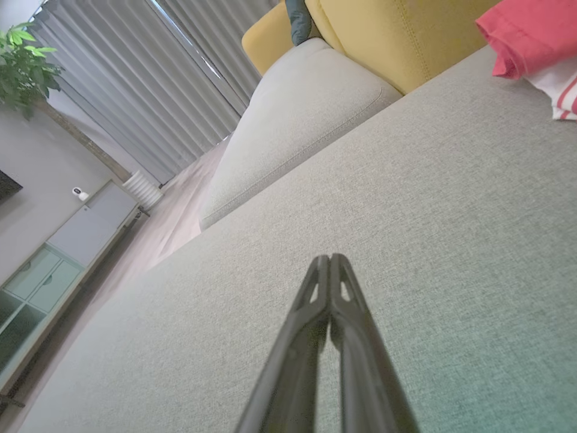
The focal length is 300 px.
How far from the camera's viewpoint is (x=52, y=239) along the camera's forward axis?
2369mm

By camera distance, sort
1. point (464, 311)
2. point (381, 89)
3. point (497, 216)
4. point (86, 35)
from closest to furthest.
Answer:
point (464, 311), point (497, 216), point (381, 89), point (86, 35)

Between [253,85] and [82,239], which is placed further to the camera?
[253,85]

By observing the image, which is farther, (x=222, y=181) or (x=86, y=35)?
(x=86, y=35)

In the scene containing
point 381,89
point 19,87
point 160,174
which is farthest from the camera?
point 160,174

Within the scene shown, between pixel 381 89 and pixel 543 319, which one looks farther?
pixel 381 89

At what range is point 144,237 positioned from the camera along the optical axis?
2775 millimetres

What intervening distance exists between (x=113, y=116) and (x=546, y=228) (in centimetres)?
458.9

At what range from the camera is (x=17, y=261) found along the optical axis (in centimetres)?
234.0

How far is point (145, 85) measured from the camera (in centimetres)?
375.4

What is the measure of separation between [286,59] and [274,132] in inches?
64.44

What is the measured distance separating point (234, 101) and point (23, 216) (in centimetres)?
238.3

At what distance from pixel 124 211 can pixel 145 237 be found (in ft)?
1.90

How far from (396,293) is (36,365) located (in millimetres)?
2755

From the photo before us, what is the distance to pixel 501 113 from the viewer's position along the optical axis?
0.23 meters

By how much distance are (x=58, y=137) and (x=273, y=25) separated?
8.111 feet

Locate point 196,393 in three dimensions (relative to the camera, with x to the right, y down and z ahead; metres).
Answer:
(-0.071, 0.138, 0.228)

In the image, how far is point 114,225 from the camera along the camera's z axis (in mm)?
2936

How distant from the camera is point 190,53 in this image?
3554mm

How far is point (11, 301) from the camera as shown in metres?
2.00

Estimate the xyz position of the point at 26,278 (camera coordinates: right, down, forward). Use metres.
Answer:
(-1.734, 0.418, 2.107)

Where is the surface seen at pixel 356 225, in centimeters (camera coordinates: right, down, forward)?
(5.6, 0.8, 23.7)

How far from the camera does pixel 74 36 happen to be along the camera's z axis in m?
3.52
